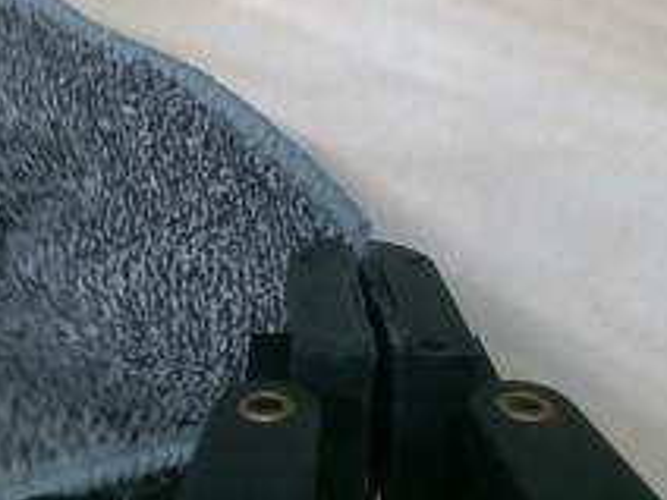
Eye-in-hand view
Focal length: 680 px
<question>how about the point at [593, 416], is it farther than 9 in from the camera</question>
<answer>No</answer>
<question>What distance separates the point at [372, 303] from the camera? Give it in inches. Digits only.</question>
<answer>3.9</answer>
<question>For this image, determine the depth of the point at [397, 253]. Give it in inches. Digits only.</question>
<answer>4.4</answer>
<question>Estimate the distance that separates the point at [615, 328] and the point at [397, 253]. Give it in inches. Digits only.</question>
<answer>1.9</answer>
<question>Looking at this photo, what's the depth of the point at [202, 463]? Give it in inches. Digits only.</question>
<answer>2.5</answer>
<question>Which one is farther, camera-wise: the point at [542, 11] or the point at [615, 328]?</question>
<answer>point at [542, 11]</answer>
